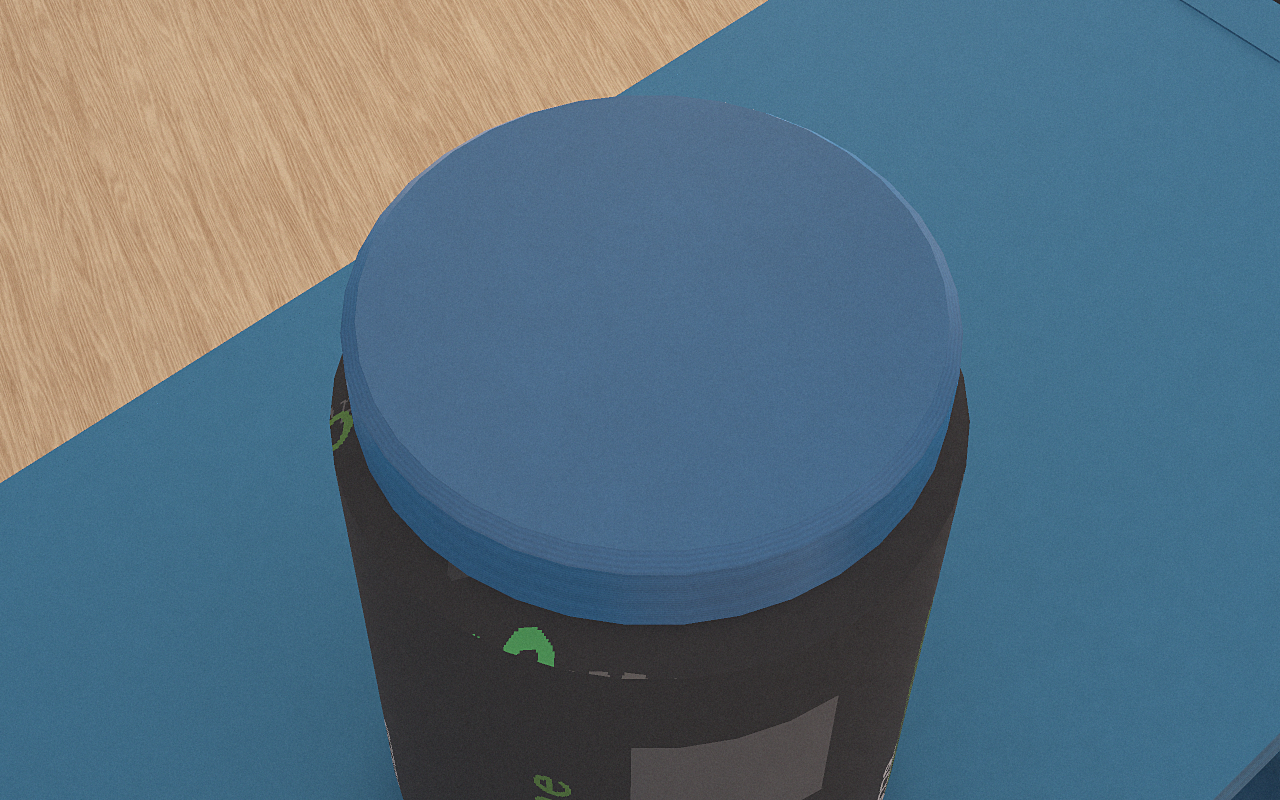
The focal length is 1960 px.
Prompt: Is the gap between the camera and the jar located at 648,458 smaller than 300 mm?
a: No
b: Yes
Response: b

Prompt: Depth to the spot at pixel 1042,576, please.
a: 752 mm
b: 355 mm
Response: b

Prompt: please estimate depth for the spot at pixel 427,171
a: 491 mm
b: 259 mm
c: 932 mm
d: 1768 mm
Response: b

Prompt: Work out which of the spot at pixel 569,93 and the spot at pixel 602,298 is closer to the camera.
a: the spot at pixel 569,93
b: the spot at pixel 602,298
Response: b

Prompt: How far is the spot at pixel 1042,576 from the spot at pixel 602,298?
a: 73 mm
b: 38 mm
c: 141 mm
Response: c

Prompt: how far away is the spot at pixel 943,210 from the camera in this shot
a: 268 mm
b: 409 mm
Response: b

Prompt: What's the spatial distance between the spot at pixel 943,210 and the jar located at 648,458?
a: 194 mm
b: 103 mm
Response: a

